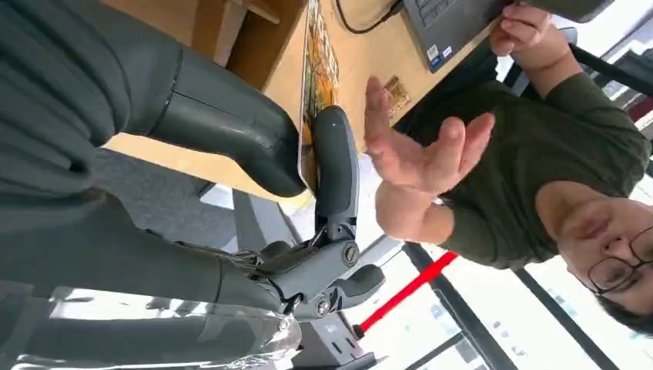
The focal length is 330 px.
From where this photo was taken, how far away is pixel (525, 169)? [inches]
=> Around 24.9 in.
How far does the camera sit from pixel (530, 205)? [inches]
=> Approximately 24.5 in.
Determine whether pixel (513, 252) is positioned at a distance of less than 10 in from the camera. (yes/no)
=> no
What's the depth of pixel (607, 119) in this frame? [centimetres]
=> That's 61.3 cm.
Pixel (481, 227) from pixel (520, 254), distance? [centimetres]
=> I'd say 9.3 cm.
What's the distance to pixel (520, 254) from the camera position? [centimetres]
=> Approximately 64.2 cm.
